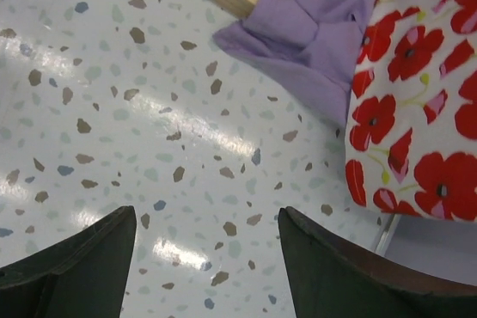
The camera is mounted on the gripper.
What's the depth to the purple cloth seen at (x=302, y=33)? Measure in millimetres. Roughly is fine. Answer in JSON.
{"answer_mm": 381}
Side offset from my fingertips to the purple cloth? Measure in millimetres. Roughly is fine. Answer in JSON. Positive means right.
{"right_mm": 107}
